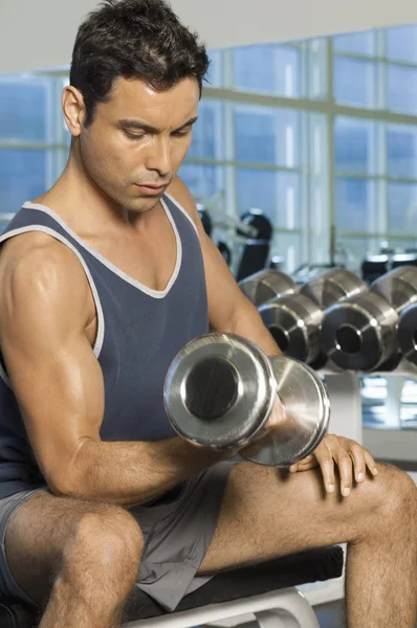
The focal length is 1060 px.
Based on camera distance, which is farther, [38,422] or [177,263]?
[177,263]

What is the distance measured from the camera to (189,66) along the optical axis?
1664 millimetres

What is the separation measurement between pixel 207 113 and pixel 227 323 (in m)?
2.46

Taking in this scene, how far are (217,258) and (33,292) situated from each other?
20.6 inches

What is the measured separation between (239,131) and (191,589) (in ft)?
9.39

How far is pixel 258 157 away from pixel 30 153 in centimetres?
108

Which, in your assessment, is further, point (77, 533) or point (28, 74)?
point (28, 74)

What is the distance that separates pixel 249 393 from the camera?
1283 mm

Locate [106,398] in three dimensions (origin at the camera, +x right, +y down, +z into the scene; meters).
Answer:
(-0.16, 0.14, 1.70)

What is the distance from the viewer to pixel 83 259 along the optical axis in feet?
5.51

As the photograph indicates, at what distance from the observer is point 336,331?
2.75 meters

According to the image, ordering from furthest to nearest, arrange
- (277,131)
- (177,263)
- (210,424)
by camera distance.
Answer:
(277,131) → (177,263) → (210,424)

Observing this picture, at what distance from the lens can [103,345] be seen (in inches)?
65.6

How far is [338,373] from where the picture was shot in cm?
278

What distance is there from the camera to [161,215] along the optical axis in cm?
194

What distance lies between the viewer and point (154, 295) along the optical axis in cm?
176

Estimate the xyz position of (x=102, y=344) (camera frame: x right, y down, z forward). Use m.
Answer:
(-0.17, 0.05, 1.66)

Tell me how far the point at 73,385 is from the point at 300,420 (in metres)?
0.35

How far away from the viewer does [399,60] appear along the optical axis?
3602 mm

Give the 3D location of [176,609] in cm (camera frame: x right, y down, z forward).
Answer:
(-5, 46, 166)

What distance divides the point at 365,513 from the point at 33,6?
2.75m

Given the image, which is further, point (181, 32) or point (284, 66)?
point (284, 66)

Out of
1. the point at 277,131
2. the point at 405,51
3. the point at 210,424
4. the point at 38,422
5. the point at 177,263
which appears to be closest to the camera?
the point at 210,424
